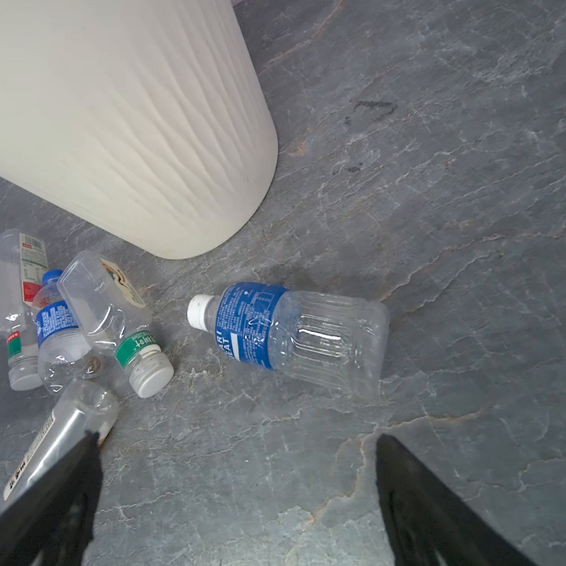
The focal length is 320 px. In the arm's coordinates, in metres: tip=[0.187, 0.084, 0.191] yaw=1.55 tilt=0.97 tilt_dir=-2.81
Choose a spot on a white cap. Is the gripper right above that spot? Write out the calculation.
White cap: at (152, 374)
Where the gripper would land: (342, 432)
Error right in the picture ≈ -0.158 m
Error up in the picture ≈ 0.047 m
Picture right, in the arm's axes = (cos(yaw), sin(yaw)) = (cos(1.55), sin(1.55)) = (0.021, 1.000)
Picture up, in the arm's axes = (-sin(yaw), cos(yaw)) = (-1.000, 0.021)
Move = error right × picture right + error up × picture up = -0.158 × (0.021, 1.000) + 0.047 × (-1.000, 0.021) = (-0.050, -0.157) m
New position = tip + move = (0.187, 0.084) + (-0.050, -0.157) = (0.137, -0.073) m
Distance to move = √((-0.050)² + (-0.157)²) = 0.165 m
Lined up (within 0.02 m)? 0.165 ≥ 0.02, so no
